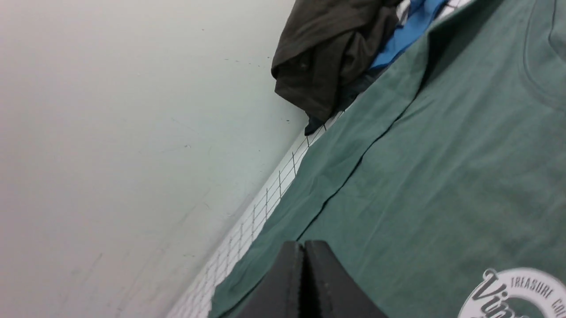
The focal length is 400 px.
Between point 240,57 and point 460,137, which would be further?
point 240,57

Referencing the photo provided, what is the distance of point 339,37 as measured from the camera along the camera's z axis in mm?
583

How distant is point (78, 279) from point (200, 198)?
376 millimetres

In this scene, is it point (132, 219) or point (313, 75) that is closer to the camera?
point (313, 75)

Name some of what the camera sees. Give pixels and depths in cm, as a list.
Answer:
- logo [517, 293]: 24.4 cm

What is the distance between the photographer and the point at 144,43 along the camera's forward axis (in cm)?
72.2

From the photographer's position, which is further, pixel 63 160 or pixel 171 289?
pixel 171 289

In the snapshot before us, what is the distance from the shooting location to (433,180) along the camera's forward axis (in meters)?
0.365

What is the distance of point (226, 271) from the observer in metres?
0.802

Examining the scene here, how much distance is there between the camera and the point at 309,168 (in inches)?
25.25

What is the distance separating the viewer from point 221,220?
3.024ft

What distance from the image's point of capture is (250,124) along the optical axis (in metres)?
0.813

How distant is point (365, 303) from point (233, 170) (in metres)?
0.795

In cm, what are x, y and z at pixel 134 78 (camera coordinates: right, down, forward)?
(-29.3, -16.3, 75.0)

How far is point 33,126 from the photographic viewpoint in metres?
0.773

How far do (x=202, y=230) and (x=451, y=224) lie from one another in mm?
703

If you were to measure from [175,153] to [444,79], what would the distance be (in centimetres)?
57.4

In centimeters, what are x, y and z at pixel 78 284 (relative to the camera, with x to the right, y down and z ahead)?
(-51.2, 28.4, 97.0)
